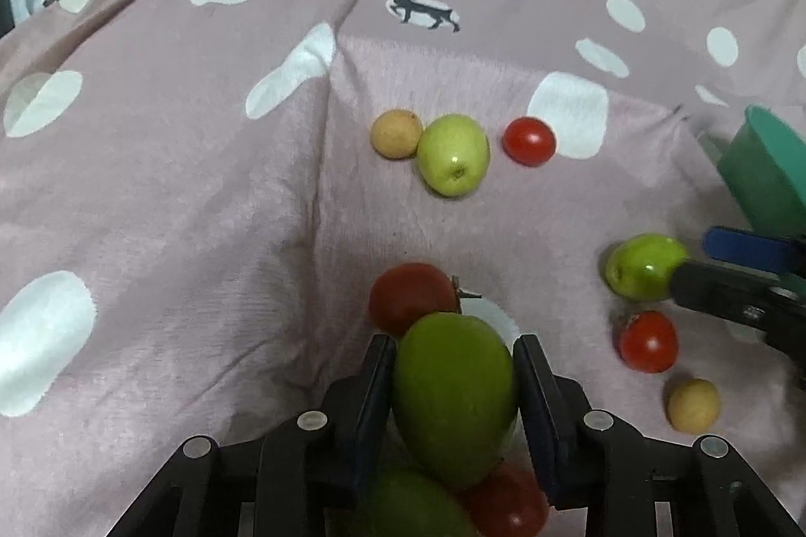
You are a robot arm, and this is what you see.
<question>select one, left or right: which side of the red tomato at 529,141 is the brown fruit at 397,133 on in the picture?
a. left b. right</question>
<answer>a</answer>
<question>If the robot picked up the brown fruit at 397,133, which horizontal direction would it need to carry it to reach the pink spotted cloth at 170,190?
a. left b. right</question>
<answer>a</answer>
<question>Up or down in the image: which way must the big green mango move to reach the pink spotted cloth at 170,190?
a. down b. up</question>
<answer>b</answer>
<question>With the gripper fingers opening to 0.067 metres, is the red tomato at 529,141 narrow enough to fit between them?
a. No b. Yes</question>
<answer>b</answer>
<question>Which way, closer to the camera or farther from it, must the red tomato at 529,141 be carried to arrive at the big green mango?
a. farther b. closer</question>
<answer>b</answer>
